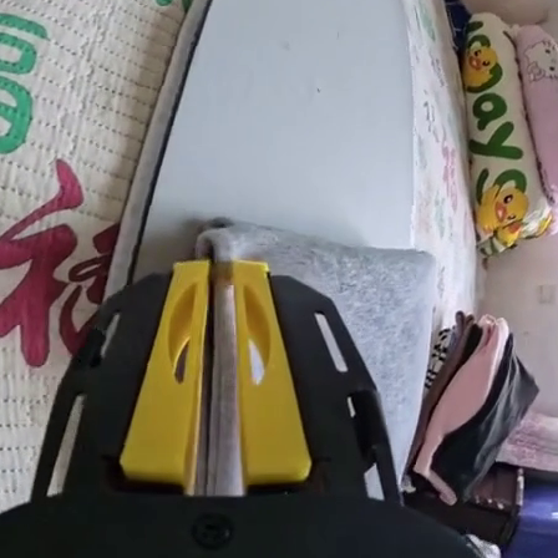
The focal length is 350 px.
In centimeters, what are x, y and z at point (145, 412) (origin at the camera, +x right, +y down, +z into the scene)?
(-2.8, 3.0, 6.9)

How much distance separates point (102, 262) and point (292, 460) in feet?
0.535

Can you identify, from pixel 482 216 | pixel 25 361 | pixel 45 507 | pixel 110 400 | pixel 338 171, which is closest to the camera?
pixel 45 507

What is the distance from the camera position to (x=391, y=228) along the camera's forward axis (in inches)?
19.09

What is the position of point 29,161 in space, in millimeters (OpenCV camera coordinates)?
(-128, -61, 143)

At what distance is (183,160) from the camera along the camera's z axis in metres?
0.206

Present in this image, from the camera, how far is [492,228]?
4.222 feet

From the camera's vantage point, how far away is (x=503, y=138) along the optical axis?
3.722ft

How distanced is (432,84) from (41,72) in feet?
3.112

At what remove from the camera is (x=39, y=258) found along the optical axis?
0.155 m

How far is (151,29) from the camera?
19.7 cm

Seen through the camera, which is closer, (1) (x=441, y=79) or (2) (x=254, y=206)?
(2) (x=254, y=206)

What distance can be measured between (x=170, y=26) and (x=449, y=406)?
834 mm

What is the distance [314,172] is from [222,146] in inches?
4.57

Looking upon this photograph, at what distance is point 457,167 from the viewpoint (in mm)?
996

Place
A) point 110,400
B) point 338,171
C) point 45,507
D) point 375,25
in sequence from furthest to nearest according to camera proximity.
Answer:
1. point 375,25
2. point 338,171
3. point 110,400
4. point 45,507

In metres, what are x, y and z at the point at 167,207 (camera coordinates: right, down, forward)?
(-0.066, -0.043, 0.199)

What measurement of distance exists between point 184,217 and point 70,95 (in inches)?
4.02

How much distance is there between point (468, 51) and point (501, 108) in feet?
1.071

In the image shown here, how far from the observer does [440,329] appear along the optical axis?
32.19 inches

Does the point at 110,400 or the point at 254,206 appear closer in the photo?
the point at 110,400

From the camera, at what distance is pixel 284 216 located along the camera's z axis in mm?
284

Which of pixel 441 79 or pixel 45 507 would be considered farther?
pixel 441 79
